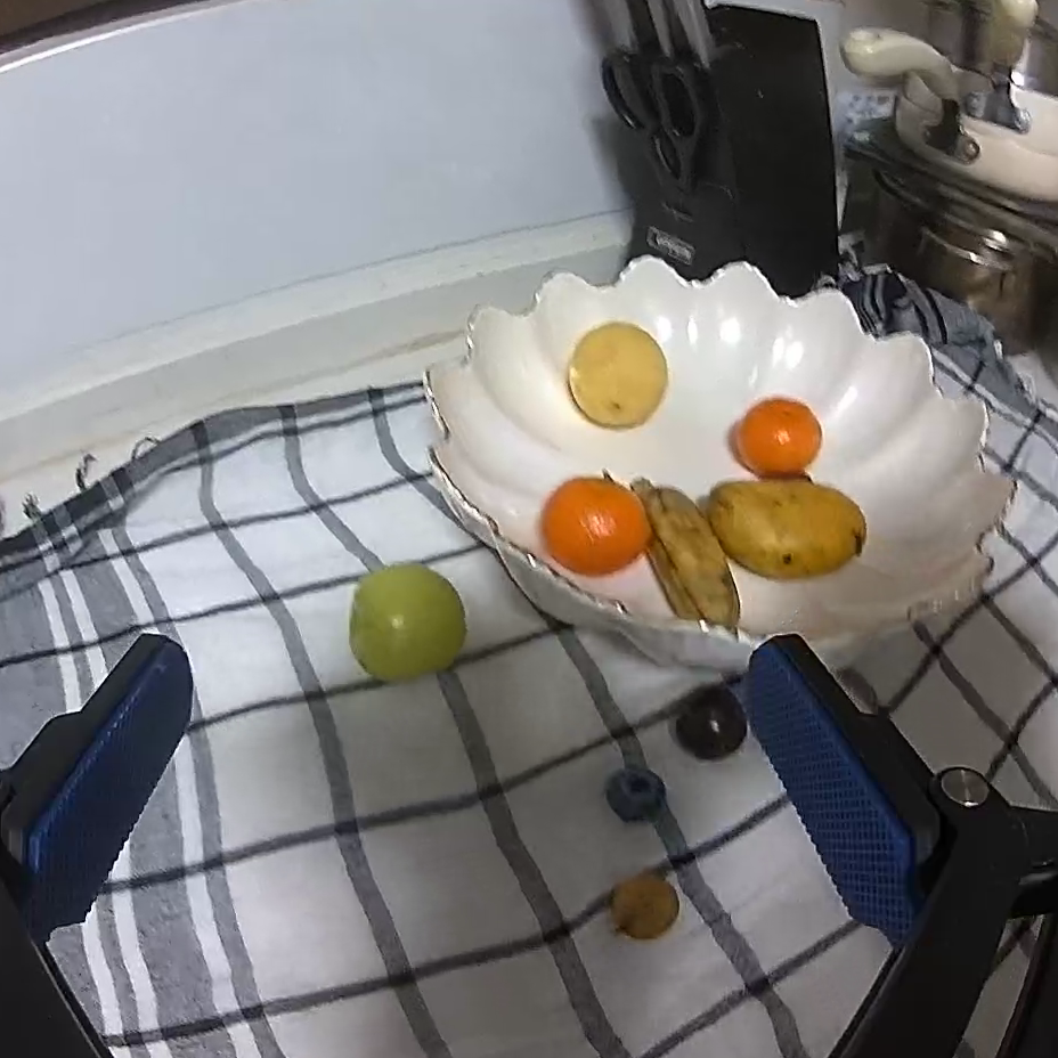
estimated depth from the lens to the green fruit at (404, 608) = 0.262 m
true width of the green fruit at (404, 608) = 0.046 m
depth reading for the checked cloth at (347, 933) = 0.197 m
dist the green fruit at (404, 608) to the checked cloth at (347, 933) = 0.126 m
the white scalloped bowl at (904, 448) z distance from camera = 0.334 m
